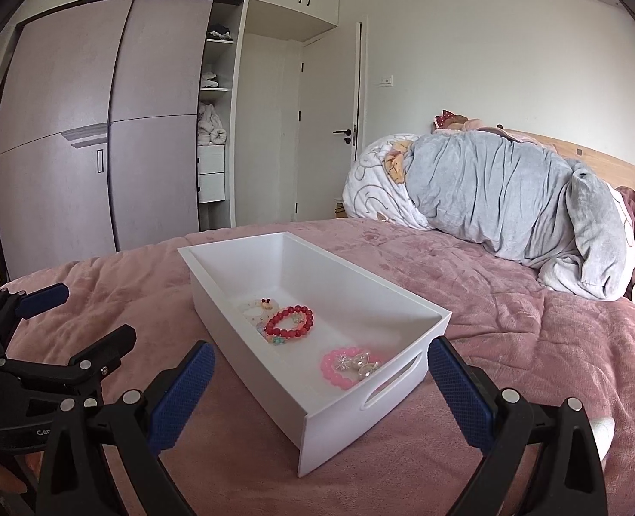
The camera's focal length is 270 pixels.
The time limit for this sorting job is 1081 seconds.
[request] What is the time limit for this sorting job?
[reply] The time limit is 1081 seconds.
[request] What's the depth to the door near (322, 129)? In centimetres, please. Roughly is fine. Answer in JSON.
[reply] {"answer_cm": 211}
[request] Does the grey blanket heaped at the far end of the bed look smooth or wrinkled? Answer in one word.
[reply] Wrinkled
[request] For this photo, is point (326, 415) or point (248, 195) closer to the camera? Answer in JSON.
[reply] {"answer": "point (326, 415)"}
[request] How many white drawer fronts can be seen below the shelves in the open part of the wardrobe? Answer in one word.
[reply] Two
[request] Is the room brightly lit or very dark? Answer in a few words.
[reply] Fairly brightly lit
